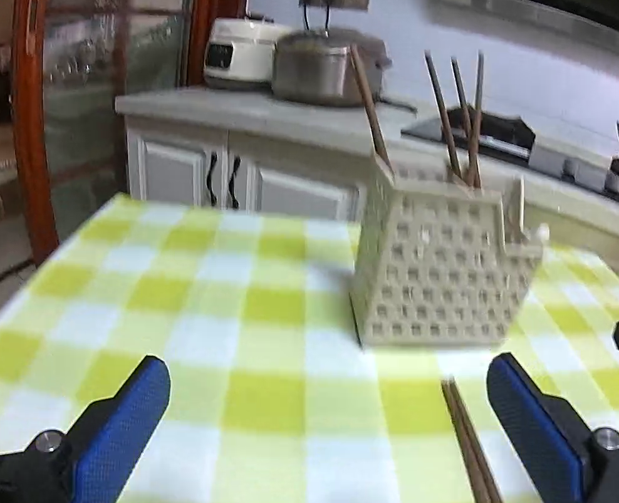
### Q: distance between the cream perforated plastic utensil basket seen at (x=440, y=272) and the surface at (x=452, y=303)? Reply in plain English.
I get 35 millimeters.

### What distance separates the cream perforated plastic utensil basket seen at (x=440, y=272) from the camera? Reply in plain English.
Estimated at 282 millimeters.

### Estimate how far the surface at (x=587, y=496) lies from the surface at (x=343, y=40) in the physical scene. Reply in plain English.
I'd say 979 millimeters.

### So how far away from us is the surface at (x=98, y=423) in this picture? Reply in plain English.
77 millimeters, roughly.

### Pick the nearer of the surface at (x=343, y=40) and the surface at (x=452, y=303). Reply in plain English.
the surface at (x=452, y=303)

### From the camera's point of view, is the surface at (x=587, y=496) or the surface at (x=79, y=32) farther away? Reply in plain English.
Looks like the surface at (x=79, y=32).

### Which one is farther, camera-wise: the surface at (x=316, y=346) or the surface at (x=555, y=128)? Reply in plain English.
I think the surface at (x=555, y=128).

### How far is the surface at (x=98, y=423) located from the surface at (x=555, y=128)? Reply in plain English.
Somewhere around 1270 millimeters.

